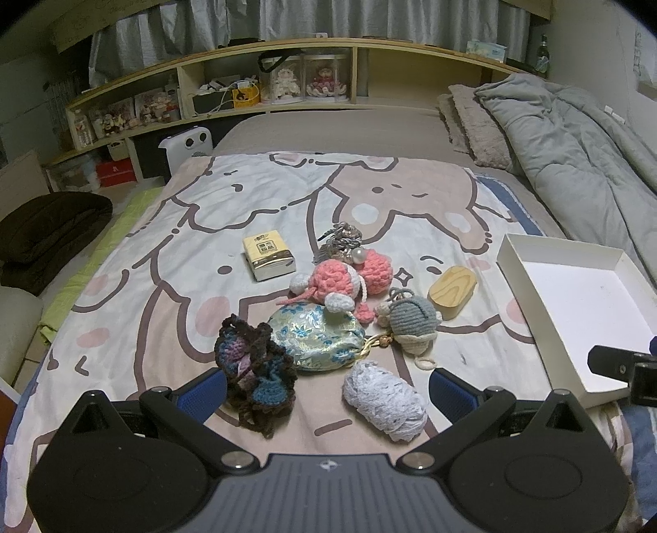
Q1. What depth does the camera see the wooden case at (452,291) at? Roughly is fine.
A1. The wooden case at (452,291) sits about 14 in away.

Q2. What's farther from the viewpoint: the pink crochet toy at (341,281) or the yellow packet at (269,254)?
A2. The yellow packet, by depth.

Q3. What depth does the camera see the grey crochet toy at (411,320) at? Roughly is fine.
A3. That's 12 in.

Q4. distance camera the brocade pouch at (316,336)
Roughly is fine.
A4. Estimated at 12 in.

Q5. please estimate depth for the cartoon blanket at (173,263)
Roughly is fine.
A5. About 16 in.

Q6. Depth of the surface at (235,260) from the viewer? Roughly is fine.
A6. Maybe 16 in.

